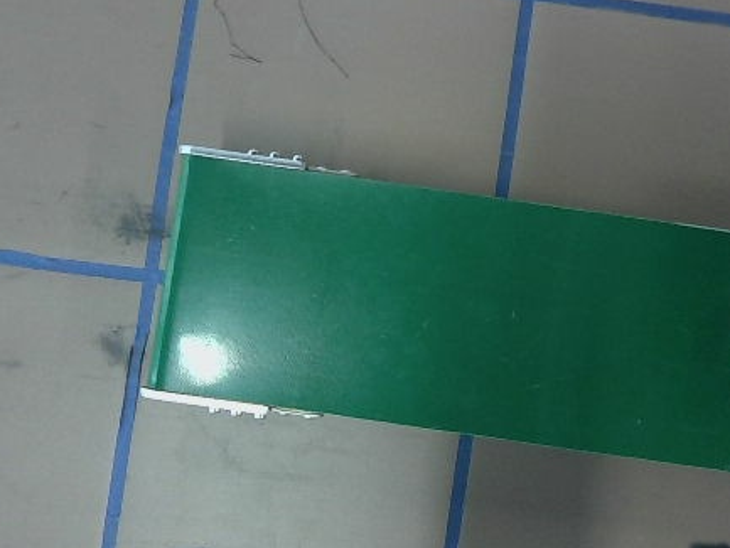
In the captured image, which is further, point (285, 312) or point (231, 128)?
point (231, 128)

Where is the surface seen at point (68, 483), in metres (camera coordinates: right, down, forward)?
(-0.213, 0.150, 0.564)

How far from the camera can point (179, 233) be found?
0.496 m

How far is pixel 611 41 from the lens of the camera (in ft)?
1.837

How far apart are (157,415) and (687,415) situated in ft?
1.177

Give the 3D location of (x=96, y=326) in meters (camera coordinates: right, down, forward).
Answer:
(-0.193, 0.038, 0.567)

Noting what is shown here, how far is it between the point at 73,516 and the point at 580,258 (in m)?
0.397

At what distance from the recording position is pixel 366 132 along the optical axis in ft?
1.853

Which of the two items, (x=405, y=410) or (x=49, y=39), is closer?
(x=405, y=410)

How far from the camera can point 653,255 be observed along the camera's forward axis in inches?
18.96

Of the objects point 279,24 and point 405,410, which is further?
point 279,24

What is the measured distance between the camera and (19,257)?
57.2cm

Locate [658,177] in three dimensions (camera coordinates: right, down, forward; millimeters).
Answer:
(210, -69, 555)

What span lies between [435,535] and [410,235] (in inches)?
8.67

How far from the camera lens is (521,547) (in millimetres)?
548

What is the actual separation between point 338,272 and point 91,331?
0.200 metres

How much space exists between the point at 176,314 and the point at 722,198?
387 millimetres

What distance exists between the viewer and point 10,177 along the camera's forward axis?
0.574 meters

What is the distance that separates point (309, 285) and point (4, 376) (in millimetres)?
248

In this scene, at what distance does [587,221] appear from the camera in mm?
484

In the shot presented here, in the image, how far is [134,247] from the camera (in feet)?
1.865
